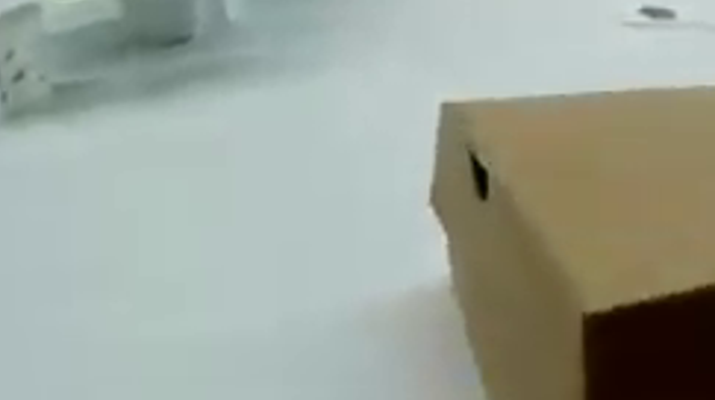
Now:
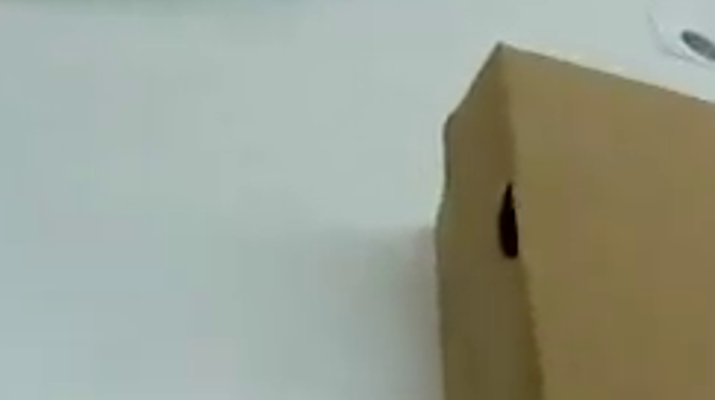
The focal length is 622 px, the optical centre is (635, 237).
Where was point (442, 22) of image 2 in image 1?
[458, 49]
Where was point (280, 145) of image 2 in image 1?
[373, 138]
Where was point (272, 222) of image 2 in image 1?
[382, 176]
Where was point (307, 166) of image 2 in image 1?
[396, 144]
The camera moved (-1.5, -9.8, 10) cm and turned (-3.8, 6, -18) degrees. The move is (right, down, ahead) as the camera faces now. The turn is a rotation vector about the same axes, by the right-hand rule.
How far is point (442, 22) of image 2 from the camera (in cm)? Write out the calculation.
In image 1: (458, 49)
Lens distortion: too large to triangulate
Depth by eye ≈ 35.2 cm
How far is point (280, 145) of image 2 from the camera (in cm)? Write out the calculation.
In image 1: (373, 138)
Lens distortion: too large to triangulate
Depth by eye ≈ 23.6 cm
